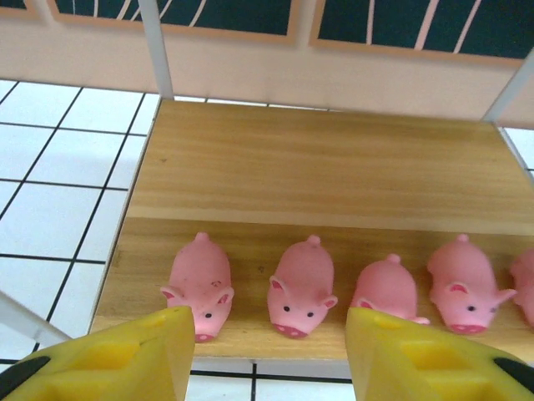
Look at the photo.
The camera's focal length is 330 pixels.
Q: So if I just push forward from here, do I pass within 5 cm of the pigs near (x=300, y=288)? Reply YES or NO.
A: YES
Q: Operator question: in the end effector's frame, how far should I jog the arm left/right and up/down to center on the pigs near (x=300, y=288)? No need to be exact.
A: 2 cm to the right, 3 cm down
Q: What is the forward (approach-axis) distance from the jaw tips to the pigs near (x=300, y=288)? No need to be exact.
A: 5 cm
